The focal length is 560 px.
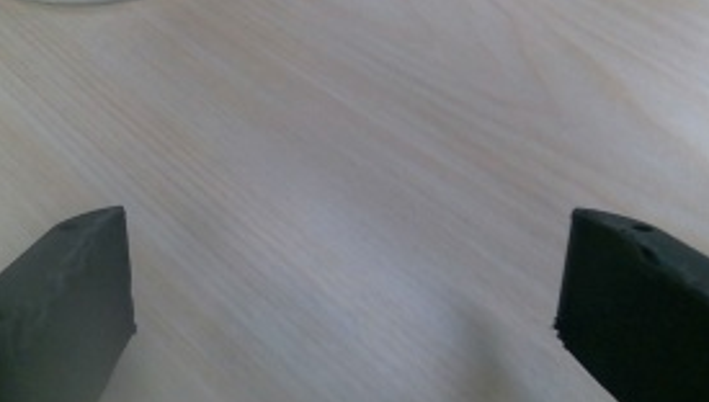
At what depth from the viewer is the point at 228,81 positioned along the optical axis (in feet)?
0.503

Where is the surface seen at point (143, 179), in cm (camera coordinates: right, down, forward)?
(-5.3, -0.5, 13.6)

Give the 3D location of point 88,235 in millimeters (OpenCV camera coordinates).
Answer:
(-39, 5, 80)

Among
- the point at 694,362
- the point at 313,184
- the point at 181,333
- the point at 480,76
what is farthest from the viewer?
the point at 480,76

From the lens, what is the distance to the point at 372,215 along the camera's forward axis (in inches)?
5.48

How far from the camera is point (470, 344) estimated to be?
5.02 inches

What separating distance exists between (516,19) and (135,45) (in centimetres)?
11.4

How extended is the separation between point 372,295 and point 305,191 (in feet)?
0.101

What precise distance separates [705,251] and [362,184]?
0.085m

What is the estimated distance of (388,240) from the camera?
0.448 feet

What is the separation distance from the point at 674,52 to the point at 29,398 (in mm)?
185

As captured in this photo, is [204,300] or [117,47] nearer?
[204,300]

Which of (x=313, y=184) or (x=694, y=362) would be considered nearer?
(x=694, y=362)

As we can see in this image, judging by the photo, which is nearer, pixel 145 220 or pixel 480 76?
pixel 145 220

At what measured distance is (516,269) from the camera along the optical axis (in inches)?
5.42

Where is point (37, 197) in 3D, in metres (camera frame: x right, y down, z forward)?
(-0.078, -0.001, 0.130)

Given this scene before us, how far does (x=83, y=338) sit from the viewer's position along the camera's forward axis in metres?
0.074

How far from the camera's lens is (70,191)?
5.19 inches

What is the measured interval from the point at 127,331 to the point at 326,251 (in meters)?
0.048

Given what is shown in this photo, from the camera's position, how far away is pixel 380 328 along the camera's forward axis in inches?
4.97

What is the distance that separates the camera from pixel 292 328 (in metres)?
0.123

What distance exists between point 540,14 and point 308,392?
13.1cm

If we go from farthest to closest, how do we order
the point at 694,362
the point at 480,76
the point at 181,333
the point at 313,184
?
1. the point at 480,76
2. the point at 313,184
3. the point at 181,333
4. the point at 694,362
